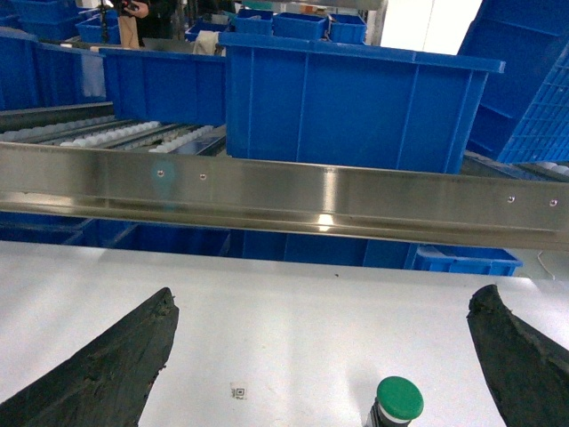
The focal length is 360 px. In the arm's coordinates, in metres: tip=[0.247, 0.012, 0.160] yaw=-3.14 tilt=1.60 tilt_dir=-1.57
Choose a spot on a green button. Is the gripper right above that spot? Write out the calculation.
Green button: pixel (396, 401)
Where the gripper would land: below the picture
Offset right in the picture ~ 0.082 m
Offset up in the picture ~ 0.099 m
Picture right, in the arm's axes = (cos(yaw), sin(yaw)) = (cos(-3.14), sin(-3.14)) = (-1.000, -0.002)
Picture up, in the arm's axes = (-sin(yaw), cos(yaw)) = (0.002, -1.000)
Move = offset right * picture right + offset up * picture up = 0.082 * (-1.000, -0.002) + 0.099 * (0.002, -1.000) = (-0.082, -0.099) m
Target = tip + move = (0.247, 0.012) + (-0.082, -0.099) = (0.165, -0.087) m
Length of the move = sqrt((-0.082)**2 + (-0.099)**2) = 0.129 m
Lined up (within 0.02 m)? 0.129 >= 0.02, so no
